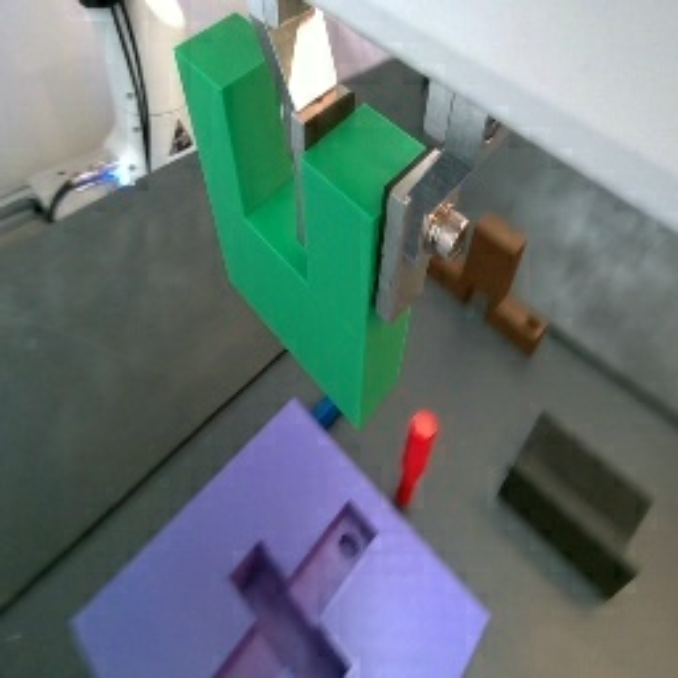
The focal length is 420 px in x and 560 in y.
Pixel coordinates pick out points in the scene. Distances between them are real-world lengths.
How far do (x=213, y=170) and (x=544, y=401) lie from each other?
1.575 feet

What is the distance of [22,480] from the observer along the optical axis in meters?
0.367

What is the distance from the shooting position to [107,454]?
408 millimetres

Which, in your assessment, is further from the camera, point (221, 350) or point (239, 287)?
point (221, 350)

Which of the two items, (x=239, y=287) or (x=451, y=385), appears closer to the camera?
(x=239, y=287)

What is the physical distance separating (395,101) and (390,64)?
0.044 m

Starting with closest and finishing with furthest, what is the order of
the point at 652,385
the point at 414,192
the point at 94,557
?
the point at 414,192 < the point at 94,557 < the point at 652,385

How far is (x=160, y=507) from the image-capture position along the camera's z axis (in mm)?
416

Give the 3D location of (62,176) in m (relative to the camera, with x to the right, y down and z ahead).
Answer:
(-0.458, -0.212, 0.699)

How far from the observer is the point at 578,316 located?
56.8 cm

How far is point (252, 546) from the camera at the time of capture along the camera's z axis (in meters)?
0.348

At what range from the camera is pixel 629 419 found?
0.511 meters

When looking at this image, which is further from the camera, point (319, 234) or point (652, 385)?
point (652, 385)

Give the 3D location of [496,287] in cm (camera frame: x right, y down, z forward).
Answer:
(22.1, -5.5, 55.3)

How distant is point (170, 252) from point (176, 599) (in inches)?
10.39

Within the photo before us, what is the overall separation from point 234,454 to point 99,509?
135 mm

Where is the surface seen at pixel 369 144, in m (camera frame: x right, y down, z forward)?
(0.012, -0.047, 0.130)

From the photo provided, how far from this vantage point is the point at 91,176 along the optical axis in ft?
1.993

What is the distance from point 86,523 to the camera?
395 millimetres

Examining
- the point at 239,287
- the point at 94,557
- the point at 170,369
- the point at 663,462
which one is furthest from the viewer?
the point at 663,462

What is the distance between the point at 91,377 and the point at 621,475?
54.1cm

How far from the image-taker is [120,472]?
41.4 cm

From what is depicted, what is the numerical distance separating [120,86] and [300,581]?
505mm
